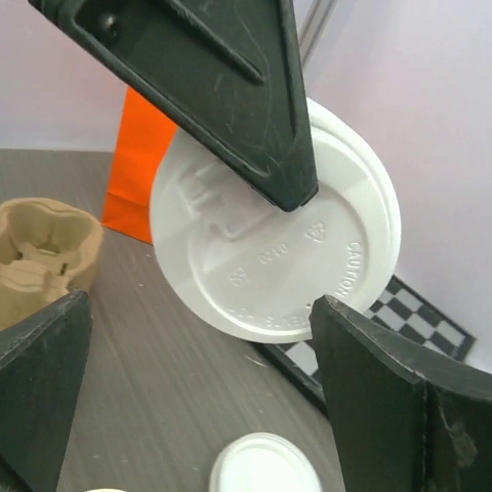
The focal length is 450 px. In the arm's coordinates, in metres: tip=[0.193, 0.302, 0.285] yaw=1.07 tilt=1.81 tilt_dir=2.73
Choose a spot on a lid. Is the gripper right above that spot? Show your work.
Lid: at (251, 258)
Going straight down, the gripper lands at: (199, 305)
Gap right in the image: about 0.012 m
Gap up in the image: about 0.009 m
Image right, in the arm's axes = (cos(yaw), sin(yaw)) = (cos(1.07), sin(1.07)) = (0.480, 0.877)
Image up, in the arm's axes = (-sin(yaw), cos(yaw)) = (-0.877, 0.480)
Move = gap right * image right + gap up * image up = 0.012 * (0.480, 0.877) + 0.009 * (-0.877, 0.480) = (-0.002, 0.015) m
New position = tip + move = (0.193, 0.302) + (-0.002, 0.015) = (0.191, 0.317) m
Length of the move = sqrt((-0.002)^2 + 0.015^2) = 0.015 m
Lined up (within 0.02 m)? 0.015 < 0.02, so yes
